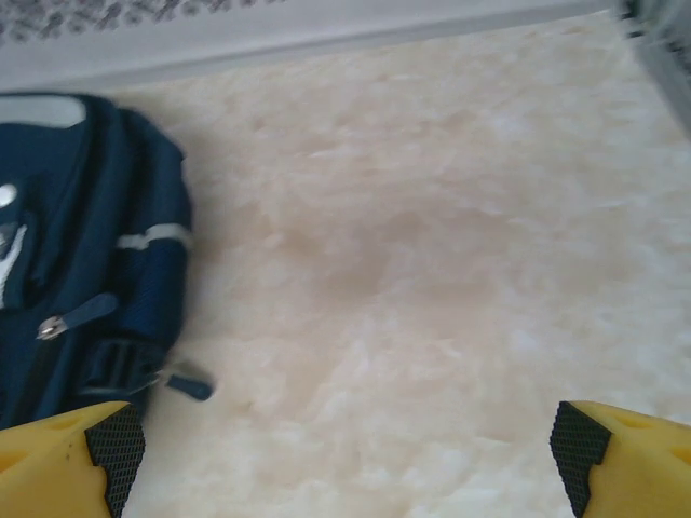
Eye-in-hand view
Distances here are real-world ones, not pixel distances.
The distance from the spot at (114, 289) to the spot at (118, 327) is 2.9 cm.
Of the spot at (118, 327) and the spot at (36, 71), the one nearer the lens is the spot at (118, 327).
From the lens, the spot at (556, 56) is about 41.2 cm away.
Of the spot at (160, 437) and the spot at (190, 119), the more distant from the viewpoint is the spot at (190, 119).
